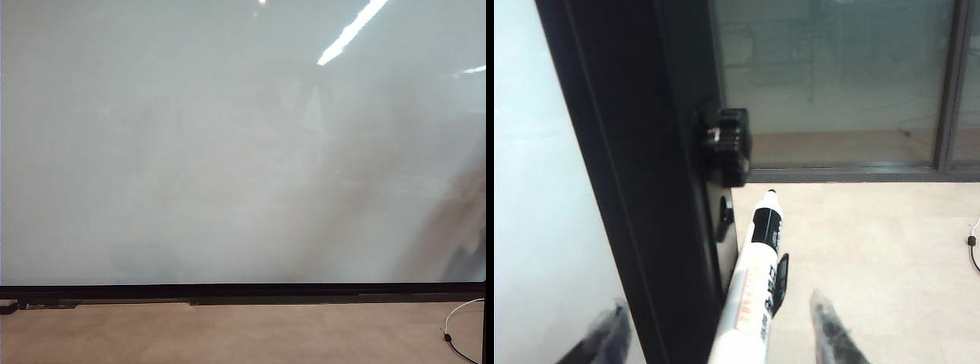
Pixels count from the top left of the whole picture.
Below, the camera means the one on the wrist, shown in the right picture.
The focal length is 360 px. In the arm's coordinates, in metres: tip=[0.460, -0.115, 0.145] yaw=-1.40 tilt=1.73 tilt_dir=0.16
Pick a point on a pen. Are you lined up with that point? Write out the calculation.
Pen: at (754, 293)
Where the gripper would land if lowered straight down: (722, 330)
Offset right in the image ≈ 0.007 m
Offset up in the image ≈ 0.014 m
Image right, in the arm's axes = (cos(yaw), sin(yaw)) = (cos(-1.40), sin(-1.40)) = (0.170, -0.985)
Image up, in the arm's axes = (-sin(yaw), cos(yaw)) = (0.985, 0.170)
Move = offset right · image right + offset up · image up = 0.007 · (0.170, -0.985) + 0.014 · (0.985, 0.170) = (0.015, -0.005) m
New position = tip + move = (0.460, -0.115) + (0.015, -0.005) = (0.475, -0.120) m
Distance to move = √(0.015² + (-0.005)²) = 0.016 m
Lined up (within 0.02 m)? 0.016 < 0.02, so yes
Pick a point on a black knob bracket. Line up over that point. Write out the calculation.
Black knob bracket: at (727, 144)
Where the gripper would land if lowered straight down: (722, 330)
Offset right in the image ≈ 0.004 m
Offset up in the image ≈ 0.017 m
Image right, in the arm's axes = (cos(yaw), sin(yaw)) = (cos(-1.40), sin(-1.40)) = (0.170, -0.985)
Image up, in the arm's axes = (-sin(yaw), cos(yaw)) = (0.985, 0.170)
Move = offset right · image right + offset up · image up = 0.004 · (0.170, -0.985) + 0.017 · (0.985, 0.170) = (0.017, -0.001) m
New position = tip + move = (0.460, -0.115) + (0.017, -0.001) = (0.477, -0.116) m
Distance to move = √(0.017² + (-0.001)²) = 0.017 m
Already lined up (within 0.02 m)? 0.017 < 0.02, so yes
